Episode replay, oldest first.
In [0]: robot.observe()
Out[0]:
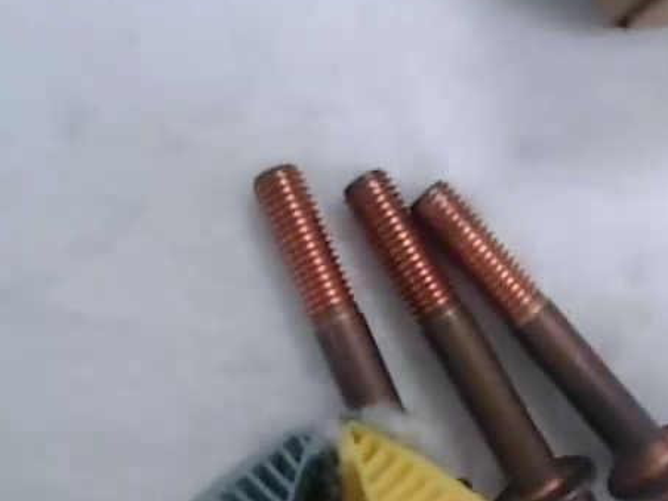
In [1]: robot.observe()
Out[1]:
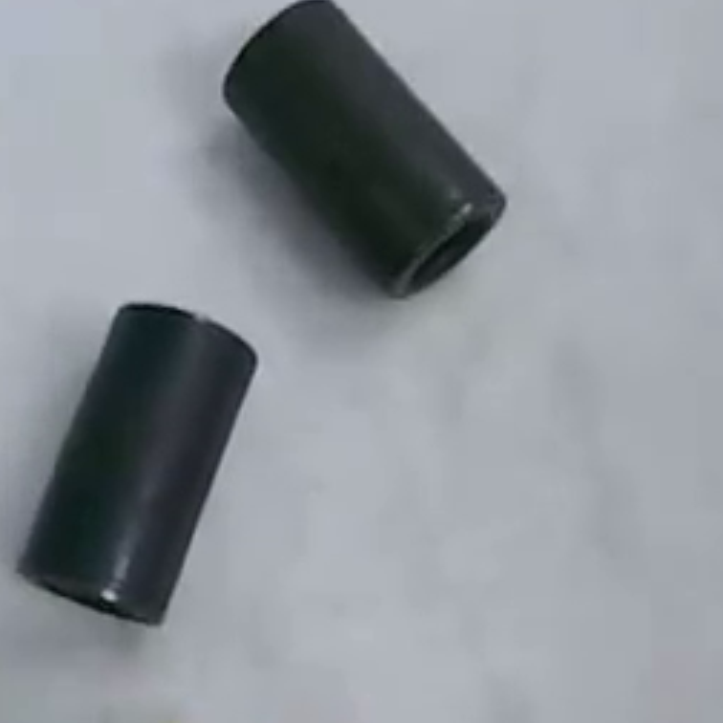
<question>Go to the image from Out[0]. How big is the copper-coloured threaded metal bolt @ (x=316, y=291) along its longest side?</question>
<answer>46mm</answer>
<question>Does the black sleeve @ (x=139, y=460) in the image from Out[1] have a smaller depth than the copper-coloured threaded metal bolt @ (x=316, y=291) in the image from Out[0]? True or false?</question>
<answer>false</answer>
